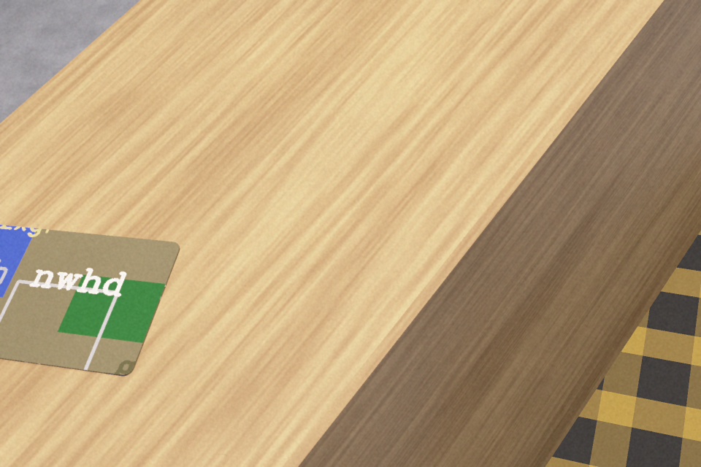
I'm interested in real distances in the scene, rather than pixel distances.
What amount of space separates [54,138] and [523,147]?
18.8 cm

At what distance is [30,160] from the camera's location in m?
0.38

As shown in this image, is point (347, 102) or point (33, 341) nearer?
point (33, 341)

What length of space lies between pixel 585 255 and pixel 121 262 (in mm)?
220

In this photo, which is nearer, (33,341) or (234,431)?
(234,431)

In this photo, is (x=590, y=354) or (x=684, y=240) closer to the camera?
(x=590, y=354)

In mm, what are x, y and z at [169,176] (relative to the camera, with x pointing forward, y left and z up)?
(361, 69, 22)

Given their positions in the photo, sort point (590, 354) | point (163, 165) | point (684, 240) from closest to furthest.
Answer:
1. point (163, 165)
2. point (590, 354)
3. point (684, 240)

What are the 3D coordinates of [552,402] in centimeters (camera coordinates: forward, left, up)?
(52.0, -11.2, -9.4)

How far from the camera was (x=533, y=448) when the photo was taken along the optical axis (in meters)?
0.53

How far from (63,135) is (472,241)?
17.6 cm

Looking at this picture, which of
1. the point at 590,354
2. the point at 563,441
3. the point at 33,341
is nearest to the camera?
the point at 33,341

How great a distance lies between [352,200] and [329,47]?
8.2 centimetres

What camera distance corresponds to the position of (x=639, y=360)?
24.09 inches

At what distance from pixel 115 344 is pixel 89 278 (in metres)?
0.03

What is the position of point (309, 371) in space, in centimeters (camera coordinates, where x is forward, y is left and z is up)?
(30.1, 1.3, -4.4)

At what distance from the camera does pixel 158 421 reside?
0.30 m

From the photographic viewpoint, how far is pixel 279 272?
1.069 ft

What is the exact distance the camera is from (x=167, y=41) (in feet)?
1.33

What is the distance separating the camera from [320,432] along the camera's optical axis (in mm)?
289

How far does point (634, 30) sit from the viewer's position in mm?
365

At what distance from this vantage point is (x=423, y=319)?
0.31m

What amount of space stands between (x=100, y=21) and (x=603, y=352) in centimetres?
170.2
